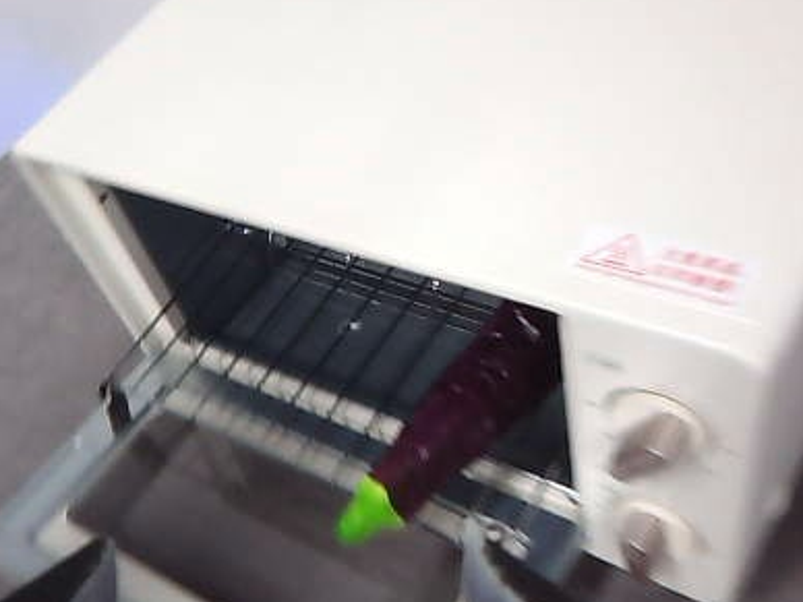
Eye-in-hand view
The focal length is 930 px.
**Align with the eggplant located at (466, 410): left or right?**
Looks like right.

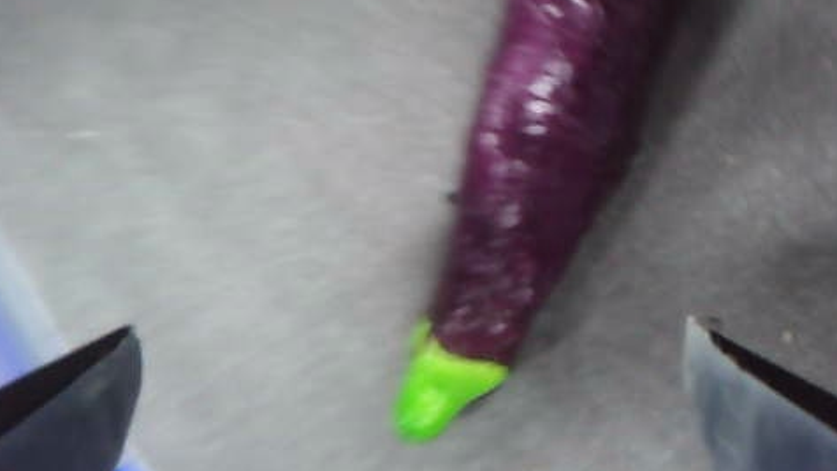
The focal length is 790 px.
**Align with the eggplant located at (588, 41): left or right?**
Looks like right.

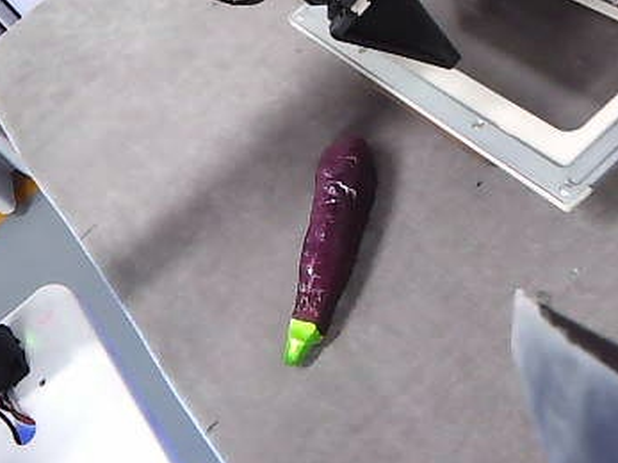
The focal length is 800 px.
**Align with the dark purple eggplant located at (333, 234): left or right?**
Looks like right.

